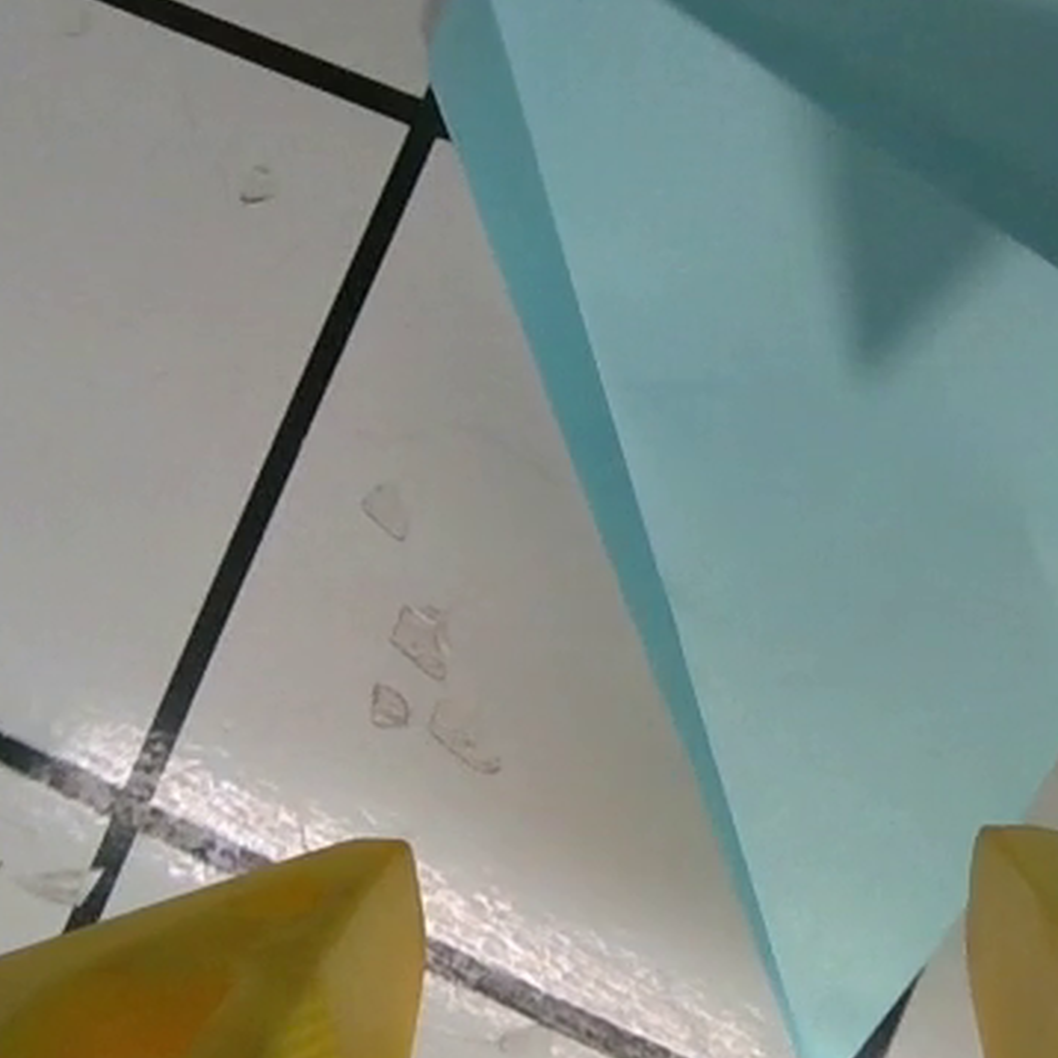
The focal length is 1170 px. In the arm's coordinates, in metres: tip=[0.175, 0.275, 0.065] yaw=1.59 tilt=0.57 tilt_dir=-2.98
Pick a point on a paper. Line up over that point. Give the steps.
Paper: pixel (846, 60)
Going straight down, the gripper lands at: (725, 787)
Error right in the picture ≈ 0.018 m
Error up in the picture ≈ 0.093 m
Picture right, in the arm's axes = (cos(yaw), sin(yaw)) = (cos(1.59), sin(1.59)) = (-0.019, 1.000)
Picture up, in the arm's axes = (-sin(yaw), cos(yaw)) = (-1.000, -0.019)
Move = error right * picture right + error up * picture up = 0.018 * (-0.019, 1.000) + 0.093 * (-1.000, -0.019) = (-0.093, 0.016) m
Target = tip + move = (0.175, 0.275) + (-0.093, 0.016) = (0.082, 0.291) m
Length of the move = sqrt((-0.093)^2 + 0.016^2) = 0.094 m
Lined up before moving (within 0.02 m)? 0.094 >= 0.02, so no
